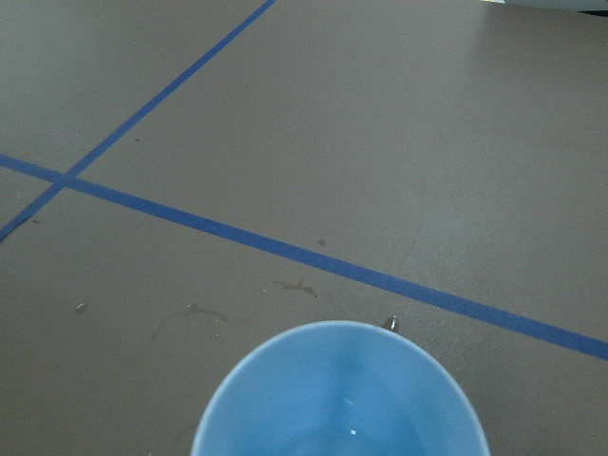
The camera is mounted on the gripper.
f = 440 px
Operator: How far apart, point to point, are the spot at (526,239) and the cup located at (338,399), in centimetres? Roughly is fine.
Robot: The spot at (526,239) and the cup located at (338,399) sit about 16cm from each other.
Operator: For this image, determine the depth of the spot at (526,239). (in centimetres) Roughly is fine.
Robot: In this image, the depth of the spot at (526,239) is roughly 26cm.
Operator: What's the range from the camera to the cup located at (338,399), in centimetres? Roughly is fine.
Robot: From the viewpoint of this photo, the cup located at (338,399) is 17cm away.
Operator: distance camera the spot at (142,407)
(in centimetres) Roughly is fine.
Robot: The camera is separated from the spot at (142,407) by 20cm.
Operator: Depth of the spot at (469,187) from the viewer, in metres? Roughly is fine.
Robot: In this image, the depth of the spot at (469,187) is roughly 0.29m.
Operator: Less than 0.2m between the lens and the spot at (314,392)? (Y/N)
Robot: Y
